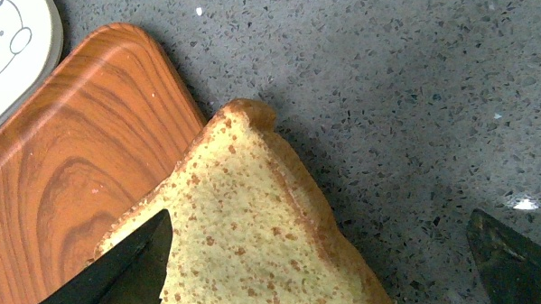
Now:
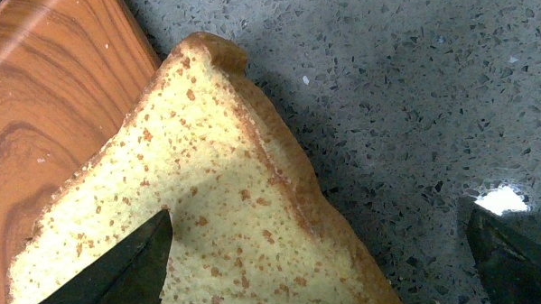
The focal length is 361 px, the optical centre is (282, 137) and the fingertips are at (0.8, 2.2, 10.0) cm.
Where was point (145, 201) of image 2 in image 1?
[193, 233]
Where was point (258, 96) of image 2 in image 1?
[286, 149]
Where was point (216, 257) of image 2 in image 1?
[252, 280]
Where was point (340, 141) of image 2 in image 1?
[352, 181]
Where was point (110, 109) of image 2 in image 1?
[156, 149]
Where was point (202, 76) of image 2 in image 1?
[242, 135]
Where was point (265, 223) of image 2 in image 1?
[293, 254]
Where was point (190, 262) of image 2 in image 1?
[230, 283]
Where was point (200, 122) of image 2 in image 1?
[240, 171]
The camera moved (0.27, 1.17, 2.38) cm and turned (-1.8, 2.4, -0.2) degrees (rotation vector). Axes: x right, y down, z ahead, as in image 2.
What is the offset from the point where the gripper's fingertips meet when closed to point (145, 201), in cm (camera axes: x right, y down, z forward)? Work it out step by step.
In image 1: (193, 233)
Lens distortion: small
With the camera's turn undone = (193, 233) rotated by (1.8, -2.4, 0.2) degrees = (177, 222)
Parallax in x = 177 - 145 = 32 px
Pixels from centre = 177 - 282 = -105 px
Depth = (focal length * move right - pixels from centre * move ahead) / parallax = (361 * 0.27 - (-105) * 2.38) / 32 = (97.47 - (-249.9)) / 32 = 347.37 / 32 = 10.9 cm
Right of the camera = (x - centre x) * depth / focal length = (145 - 282) * 10.9 / 361 = -4.1 cm
Down from the camera = (y - centre y) * depth / focal length = (201 - 137) * 10.9 / 361 = 1.9 cm
Offset = (right, down, depth) - fingertips = (-4.1, 1.9, 10.9) - (0.8, 2.2, 10.0) = (-4.9, -0.3, 0.9) cm
Is that point where the fingertips would close? maybe
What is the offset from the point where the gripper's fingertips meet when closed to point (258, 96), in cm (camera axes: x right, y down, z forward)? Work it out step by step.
In image 1: (286, 149)
Lens distortion: small
With the camera's turn undone = (286, 149) rotated by (1.8, -2.4, 0.2) degrees = (271, 138)
Parallax in y = 138 - 96 = 42 px
Pixels from centre = 138 - 137 = 1 px
Depth = (focal length * move down - pixels from centre * move ahead) / parallax = (361 * 1.17 - 1 * 2.38) / 42 = (422.37 - 2.38) / 42 = 419.99 / 42 = 10.0 cm
Right of the camera = (x - centre x) * depth / focal length = (258 - 282) * 10.0 / 361 = -0.7 cm
Down from the camera = (y - centre y) * depth / focal length = (96 - 137) * 10.0 / 361 = -1.1 cm
Offset = (right, down, depth) - fingertips = (-0.7, -1.1, 10.0) - (0.8, 2.2, 10.0) = (-1.5, -3.3, 0.0) cm
Is that point where the fingertips would close? no
